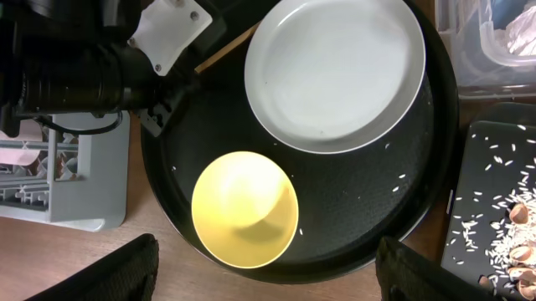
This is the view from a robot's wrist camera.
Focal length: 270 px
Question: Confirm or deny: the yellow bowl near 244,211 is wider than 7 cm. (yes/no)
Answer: Yes.

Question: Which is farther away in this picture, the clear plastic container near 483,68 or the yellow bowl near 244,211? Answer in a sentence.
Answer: Comparing the yellow bowl near 244,211 and the clear plastic container near 483,68, the more distant object is the yellow bowl.

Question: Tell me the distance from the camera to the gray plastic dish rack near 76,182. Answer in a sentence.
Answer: From the lens, the gray plastic dish rack near 76,182 is about 32.4 cm away.

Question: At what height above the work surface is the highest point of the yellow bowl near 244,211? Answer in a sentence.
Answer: Measured up from the work surface, the highest point of the yellow bowl near 244,211 is at 4.3 cm.

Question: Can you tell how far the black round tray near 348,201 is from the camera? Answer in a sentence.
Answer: The black round tray near 348,201 is at a depth of 29.2 cm.

